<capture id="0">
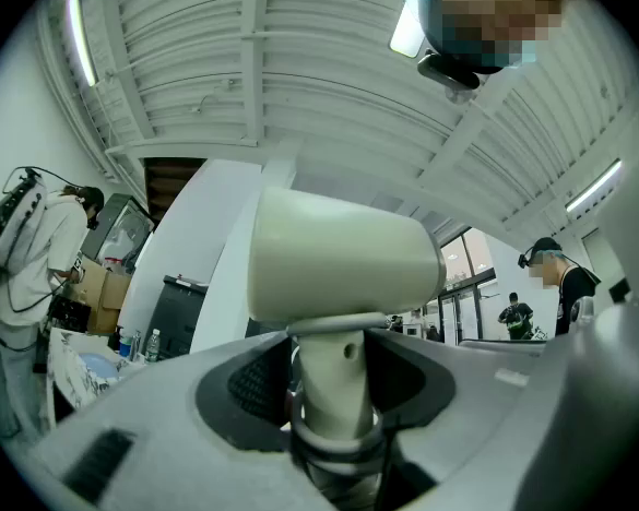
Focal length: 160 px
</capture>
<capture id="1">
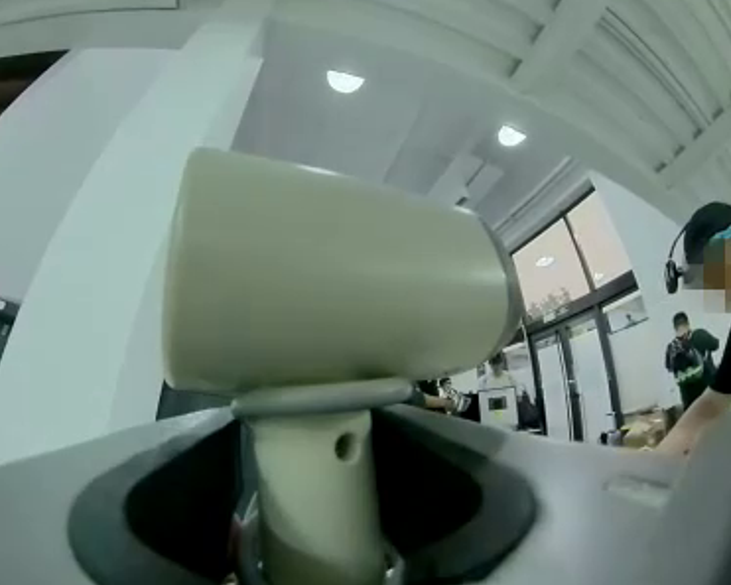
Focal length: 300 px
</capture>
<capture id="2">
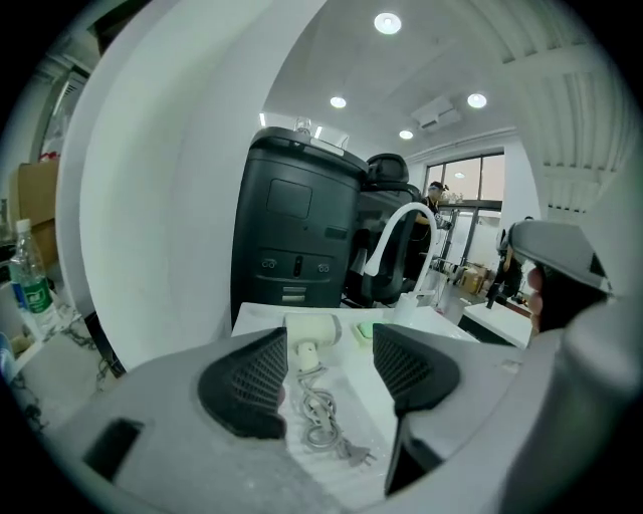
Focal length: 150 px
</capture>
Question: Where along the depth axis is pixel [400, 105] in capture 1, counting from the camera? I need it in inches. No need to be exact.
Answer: 184

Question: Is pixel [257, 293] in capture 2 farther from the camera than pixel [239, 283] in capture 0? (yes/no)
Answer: no

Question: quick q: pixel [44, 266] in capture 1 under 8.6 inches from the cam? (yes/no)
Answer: no

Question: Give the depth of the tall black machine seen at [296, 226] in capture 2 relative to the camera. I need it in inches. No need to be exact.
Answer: 23

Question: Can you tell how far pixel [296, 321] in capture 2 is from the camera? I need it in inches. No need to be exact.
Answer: 11

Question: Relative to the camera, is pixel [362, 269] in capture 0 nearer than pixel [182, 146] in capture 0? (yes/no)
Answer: yes

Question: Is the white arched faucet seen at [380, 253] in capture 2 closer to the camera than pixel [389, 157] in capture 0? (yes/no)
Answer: yes

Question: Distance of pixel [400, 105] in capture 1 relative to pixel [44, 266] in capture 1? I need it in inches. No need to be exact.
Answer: 218

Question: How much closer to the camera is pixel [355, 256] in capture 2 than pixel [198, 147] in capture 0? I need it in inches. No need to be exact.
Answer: 20

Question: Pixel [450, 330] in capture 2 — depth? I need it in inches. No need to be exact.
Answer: 16

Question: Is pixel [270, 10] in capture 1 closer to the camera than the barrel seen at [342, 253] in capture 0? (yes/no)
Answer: no

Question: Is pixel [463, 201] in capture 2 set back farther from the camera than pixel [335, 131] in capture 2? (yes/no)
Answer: no

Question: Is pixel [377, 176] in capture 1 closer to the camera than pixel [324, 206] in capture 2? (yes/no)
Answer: no

